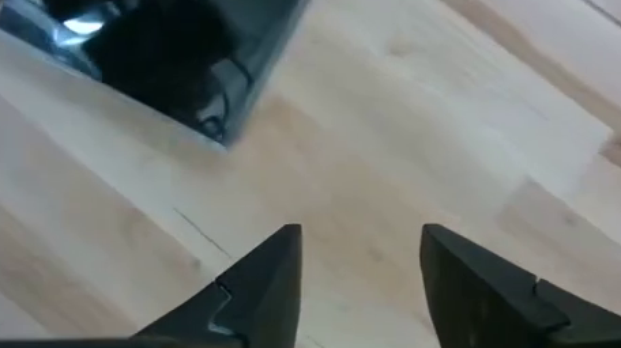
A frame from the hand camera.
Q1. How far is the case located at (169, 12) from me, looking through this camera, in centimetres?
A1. 23.0 centimetres

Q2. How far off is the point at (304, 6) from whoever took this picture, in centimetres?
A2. 22.5 centimetres

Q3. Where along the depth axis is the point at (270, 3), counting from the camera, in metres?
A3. 0.226 metres

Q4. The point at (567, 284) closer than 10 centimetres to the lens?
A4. Nope

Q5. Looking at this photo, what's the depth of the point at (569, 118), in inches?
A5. 8.3 inches

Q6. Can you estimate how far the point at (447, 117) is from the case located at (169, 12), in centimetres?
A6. 15.1 centimetres

